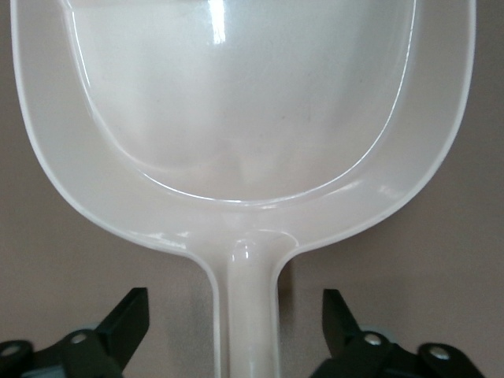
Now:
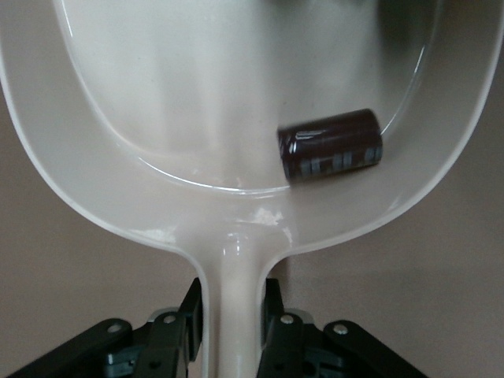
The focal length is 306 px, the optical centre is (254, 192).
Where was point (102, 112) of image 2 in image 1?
[98, 124]
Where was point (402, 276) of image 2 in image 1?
[390, 283]
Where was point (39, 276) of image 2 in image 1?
[20, 295]
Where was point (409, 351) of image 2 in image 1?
hidden
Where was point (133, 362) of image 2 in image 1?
on the gripper
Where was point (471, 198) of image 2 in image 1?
[448, 203]
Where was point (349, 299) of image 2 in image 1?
hidden
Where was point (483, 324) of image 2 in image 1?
[473, 331]
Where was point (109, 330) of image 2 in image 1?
on the gripper
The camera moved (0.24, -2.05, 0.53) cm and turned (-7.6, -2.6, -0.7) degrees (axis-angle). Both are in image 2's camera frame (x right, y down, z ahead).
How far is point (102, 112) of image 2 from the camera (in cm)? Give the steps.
In image 1: (98, 124)
Lens distortion: small
Without the rotation = (98, 124) rotated by (7.6, 2.6, 0.7) degrees = (111, 80)
Parallax in y = 80 − 112 = -32 px
Pixels from centre = 80 − 192 = -112 px
Depth = (focal length × move down − pixels from centre × move ahead) / parallax = (306 × (-2.05) − (-112) × 0.53) / (-32) = (-627.3 − (-59.36)) / (-32) = -567.94 / (-32) = 17.7 cm
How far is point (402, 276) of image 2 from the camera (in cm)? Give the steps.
In image 1: (390, 283)
Lens distortion: small
Without the rotation = (390, 283) rotated by (7.6, 2.6, 0.7) degrees = (402, 243)
Parallax in y = 243 − 276 = -33 px
Pixels from centre = 243 − 192 = 51 px
Depth = (focal length × move down − pixels from centre × move ahead) / parallax = (306 × (-2.05) − 51 × 0.53) / (-33) = (-627.3 − 27.03) / (-33) = -654.33 / (-33) = 19.8 cm
